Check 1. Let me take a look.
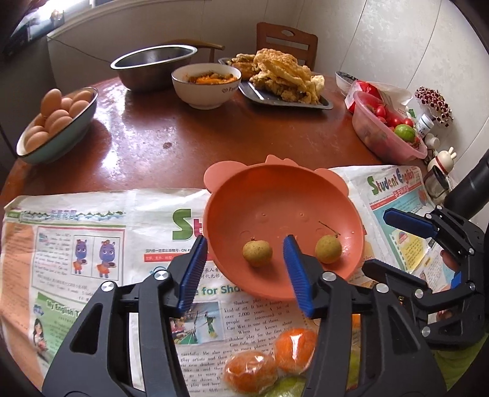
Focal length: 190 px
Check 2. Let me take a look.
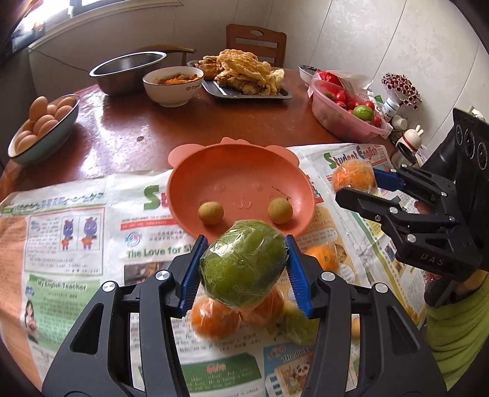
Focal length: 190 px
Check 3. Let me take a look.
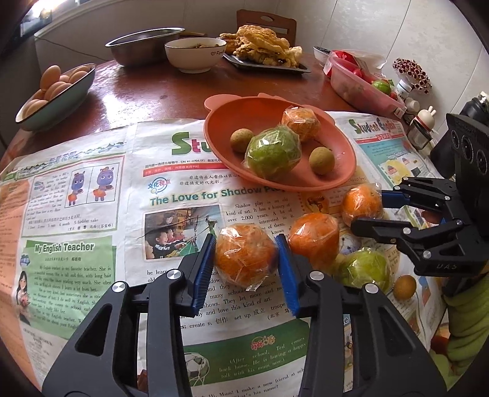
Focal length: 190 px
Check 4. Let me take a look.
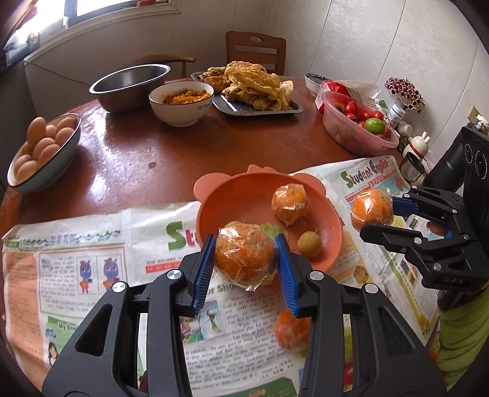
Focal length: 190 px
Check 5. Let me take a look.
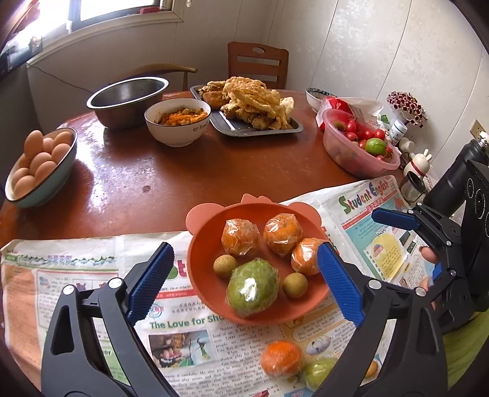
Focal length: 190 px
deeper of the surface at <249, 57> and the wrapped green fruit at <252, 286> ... surface at <249, 57>
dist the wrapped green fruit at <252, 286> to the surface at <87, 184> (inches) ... 11.0
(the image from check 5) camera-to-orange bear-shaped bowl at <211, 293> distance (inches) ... 6.1
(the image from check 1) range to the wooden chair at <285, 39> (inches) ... 30.8
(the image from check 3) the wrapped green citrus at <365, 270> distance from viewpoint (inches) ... 3.9
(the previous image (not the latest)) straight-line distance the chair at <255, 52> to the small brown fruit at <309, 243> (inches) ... 44.7
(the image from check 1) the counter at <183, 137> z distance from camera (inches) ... 9.4
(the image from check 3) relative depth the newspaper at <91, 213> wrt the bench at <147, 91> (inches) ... -4.4
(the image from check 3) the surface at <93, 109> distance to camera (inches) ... 7.8
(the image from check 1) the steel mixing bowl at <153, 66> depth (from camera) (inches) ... 9.4
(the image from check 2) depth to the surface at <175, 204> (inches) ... 6.6
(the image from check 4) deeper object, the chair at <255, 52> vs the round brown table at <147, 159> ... chair
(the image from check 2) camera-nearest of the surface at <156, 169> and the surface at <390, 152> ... surface at <156, 169>
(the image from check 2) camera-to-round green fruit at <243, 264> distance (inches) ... 3.4
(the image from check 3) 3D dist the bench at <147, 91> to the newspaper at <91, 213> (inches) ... 8.3
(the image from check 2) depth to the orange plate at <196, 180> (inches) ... 8.0
